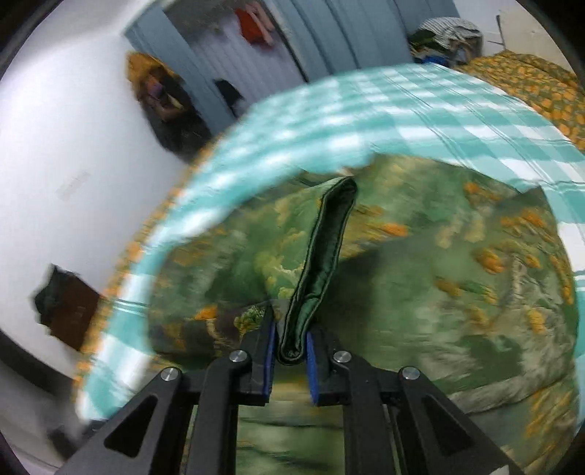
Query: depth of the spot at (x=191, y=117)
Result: 1.86 m.
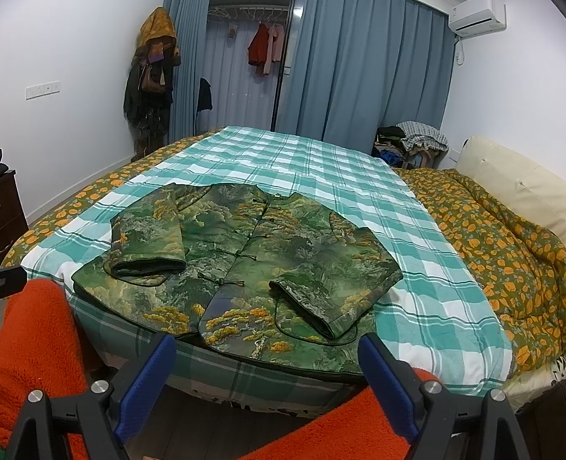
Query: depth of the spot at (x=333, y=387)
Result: 0.33 m.
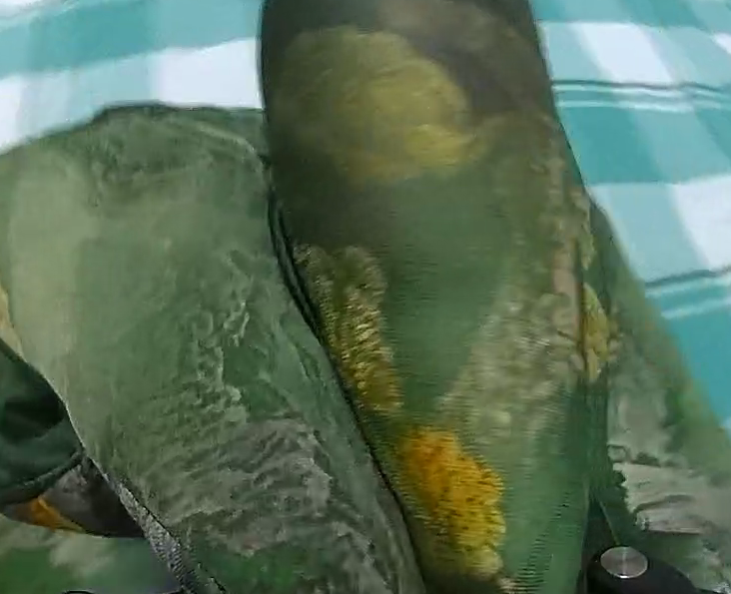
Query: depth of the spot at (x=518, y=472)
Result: 0.07 m.
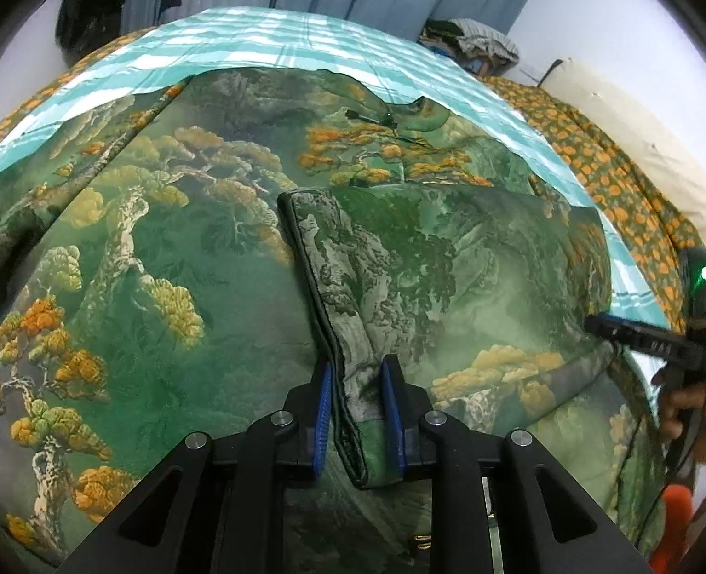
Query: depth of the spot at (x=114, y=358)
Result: 0.07 m.
